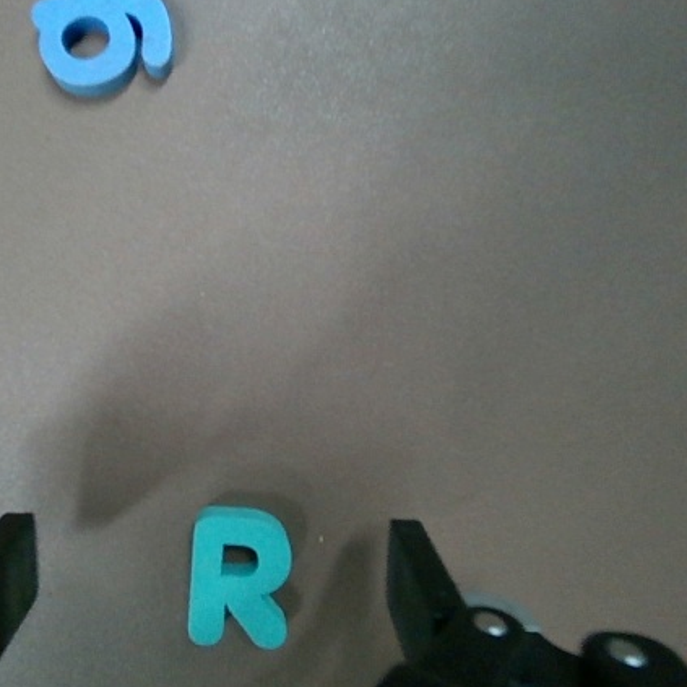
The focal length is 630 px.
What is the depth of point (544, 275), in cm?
16.5
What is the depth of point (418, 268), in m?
0.165
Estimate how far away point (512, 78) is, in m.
0.163
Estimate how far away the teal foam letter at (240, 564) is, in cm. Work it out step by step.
Actual size ≈ 2.9 cm
Endpoints: (237, 620), (244, 509)
Size in pixels = sqrt((244 - 237)^2 + (620 - 509)^2) = 111 px
Distance from the camera = focal length * actual size / size in pixels = 630 * 2.9 / 111 = 16.5 cm
